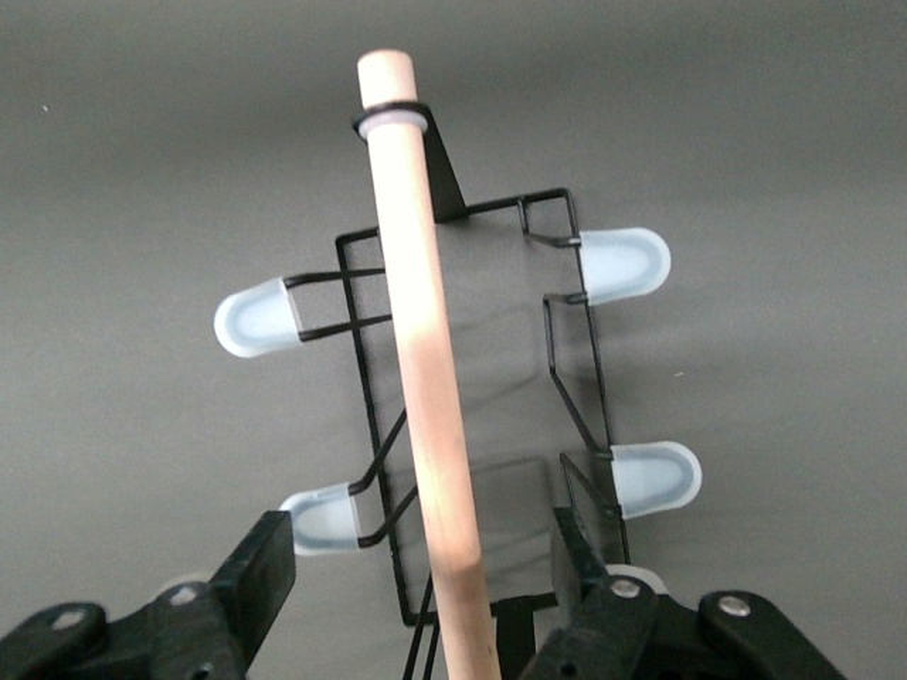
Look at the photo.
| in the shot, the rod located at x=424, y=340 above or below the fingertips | above |
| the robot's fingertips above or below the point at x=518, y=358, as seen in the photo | below |
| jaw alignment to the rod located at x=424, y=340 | right 0.002 meters, up 0.066 meters |
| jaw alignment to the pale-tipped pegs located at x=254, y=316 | left 0.047 meters, up 0.071 meters |
